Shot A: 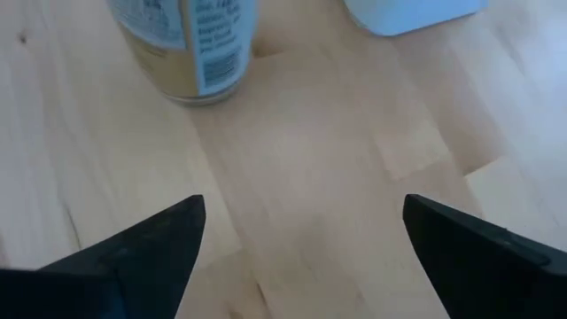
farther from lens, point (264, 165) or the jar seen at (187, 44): Point (264, 165).
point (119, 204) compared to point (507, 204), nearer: Point (119, 204).
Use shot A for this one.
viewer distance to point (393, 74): 18.8 centimeters.
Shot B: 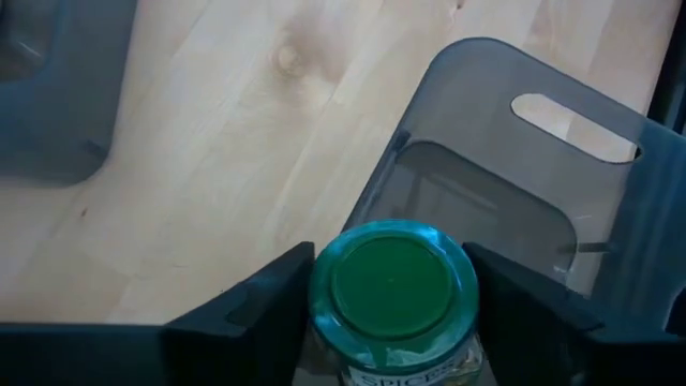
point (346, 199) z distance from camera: 19.9 centimeters.
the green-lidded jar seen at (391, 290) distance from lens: 8.1 centimeters.
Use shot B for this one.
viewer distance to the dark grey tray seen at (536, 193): 21.2 centimeters.
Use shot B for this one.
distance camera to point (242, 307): 6.4 centimeters.
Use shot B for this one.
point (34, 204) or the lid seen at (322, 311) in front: The lid seen at (322, 311).
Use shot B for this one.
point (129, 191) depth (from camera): 18.8 centimeters.
